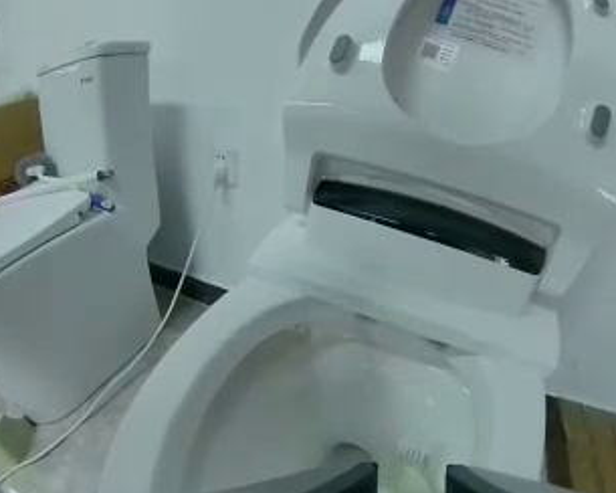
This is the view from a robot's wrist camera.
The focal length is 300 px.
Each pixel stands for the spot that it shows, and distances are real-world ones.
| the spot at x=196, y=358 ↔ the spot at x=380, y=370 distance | 25.9 centimetres. |
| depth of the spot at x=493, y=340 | 27.8 centimetres. |
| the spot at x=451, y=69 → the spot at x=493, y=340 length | 35.0 centimetres. |
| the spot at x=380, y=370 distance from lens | 41.7 centimetres. |
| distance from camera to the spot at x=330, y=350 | 44.2 centimetres. |
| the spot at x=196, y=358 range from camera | 29.7 centimetres. |
